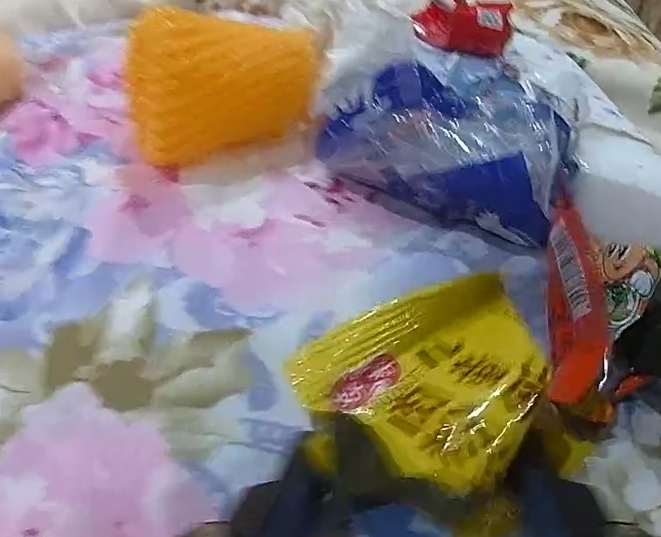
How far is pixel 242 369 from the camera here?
0.14 metres

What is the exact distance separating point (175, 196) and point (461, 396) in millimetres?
144

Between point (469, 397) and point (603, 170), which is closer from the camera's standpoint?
point (469, 397)

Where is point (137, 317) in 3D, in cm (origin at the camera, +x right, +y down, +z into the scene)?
(-6.2, 1.4, 15.1)

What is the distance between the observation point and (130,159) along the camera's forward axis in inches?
8.29

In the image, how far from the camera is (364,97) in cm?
18.6

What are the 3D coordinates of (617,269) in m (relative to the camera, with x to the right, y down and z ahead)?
(0.080, -0.001, 0.124)

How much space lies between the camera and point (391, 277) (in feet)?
0.55

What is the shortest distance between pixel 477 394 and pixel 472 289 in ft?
0.09

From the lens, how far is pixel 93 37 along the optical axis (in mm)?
321

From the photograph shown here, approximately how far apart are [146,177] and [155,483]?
5.17 inches

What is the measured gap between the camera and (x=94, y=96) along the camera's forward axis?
0.25 metres

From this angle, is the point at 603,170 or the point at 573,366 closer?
the point at 573,366

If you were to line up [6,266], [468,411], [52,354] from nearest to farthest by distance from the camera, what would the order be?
[468,411]
[52,354]
[6,266]

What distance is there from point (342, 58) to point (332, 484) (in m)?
0.18

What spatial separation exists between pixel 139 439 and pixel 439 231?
127 mm

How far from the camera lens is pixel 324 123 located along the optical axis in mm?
196

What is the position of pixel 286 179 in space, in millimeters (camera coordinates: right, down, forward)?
(-19, -37, 206)

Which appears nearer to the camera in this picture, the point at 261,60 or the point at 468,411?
the point at 468,411

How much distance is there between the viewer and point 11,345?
0.456 ft

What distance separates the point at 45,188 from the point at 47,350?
0.09 meters

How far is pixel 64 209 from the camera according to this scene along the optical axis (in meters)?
0.18

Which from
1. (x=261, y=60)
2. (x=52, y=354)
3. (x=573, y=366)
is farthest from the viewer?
(x=261, y=60)
